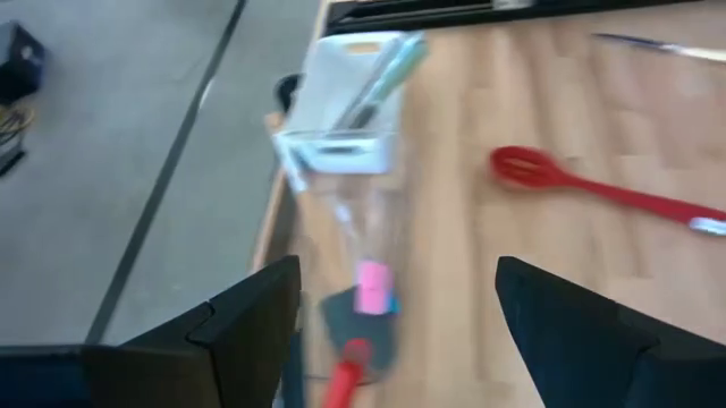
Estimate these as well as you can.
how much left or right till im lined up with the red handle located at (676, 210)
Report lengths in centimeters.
Close to 31.9 cm right.
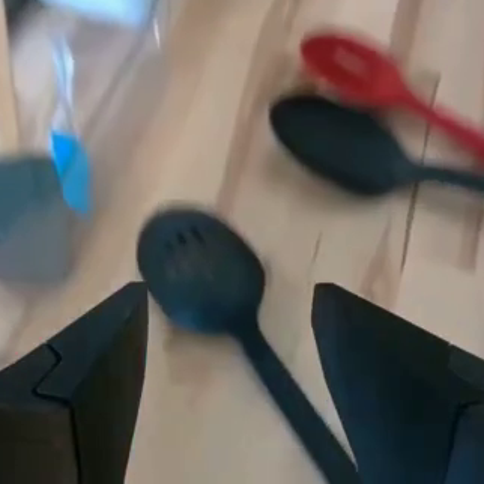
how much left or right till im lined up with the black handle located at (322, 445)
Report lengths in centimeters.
Close to 6.4 cm right.
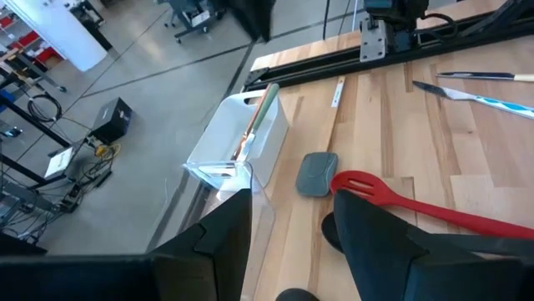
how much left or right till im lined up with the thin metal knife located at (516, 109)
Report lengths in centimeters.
Close to 33.4 cm right.
